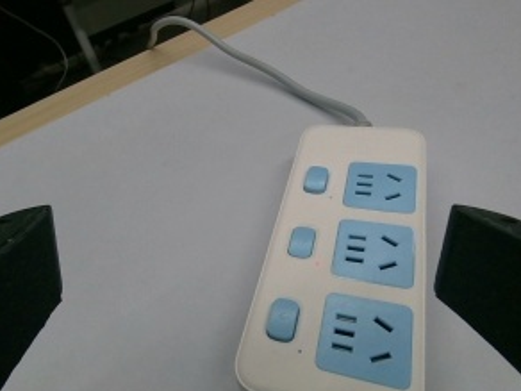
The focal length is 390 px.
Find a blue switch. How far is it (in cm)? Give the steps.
Location: (284, 309)
Edges: (279, 339), (285, 299)
Span in the image = √((285 − 279)² + (339 − 299)²) = 40 px
Physical span ≈ 1.8 cm
Depth = focal length × physical span / span in the image = 390 × 1.8 / 40 = 17.6 cm
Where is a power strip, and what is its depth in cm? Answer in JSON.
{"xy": [330, 357], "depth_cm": 15.2}
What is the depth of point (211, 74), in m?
0.367
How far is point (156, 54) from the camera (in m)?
0.461
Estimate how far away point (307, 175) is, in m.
0.215
